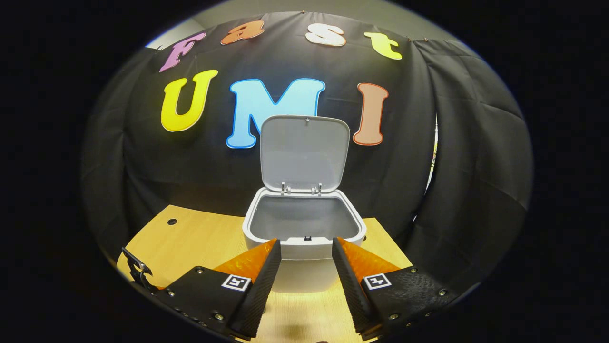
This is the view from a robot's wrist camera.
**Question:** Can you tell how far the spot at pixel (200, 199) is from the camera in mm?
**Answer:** Depth: 564 mm.

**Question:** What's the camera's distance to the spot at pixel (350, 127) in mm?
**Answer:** It's about 525 mm away.

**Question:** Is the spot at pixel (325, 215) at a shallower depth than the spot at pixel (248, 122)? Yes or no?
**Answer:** Yes.

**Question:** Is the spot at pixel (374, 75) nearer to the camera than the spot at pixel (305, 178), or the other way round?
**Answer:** It looks like the spot at pixel (305, 178) is nearer.

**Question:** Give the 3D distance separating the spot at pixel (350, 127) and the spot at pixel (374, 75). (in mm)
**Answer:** 303 mm or so.

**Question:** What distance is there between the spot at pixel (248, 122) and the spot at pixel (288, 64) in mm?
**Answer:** About 296 mm apart.

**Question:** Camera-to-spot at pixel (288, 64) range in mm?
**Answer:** Somewhere near 407 mm.

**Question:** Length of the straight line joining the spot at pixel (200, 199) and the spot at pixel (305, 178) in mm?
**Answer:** Around 541 mm.

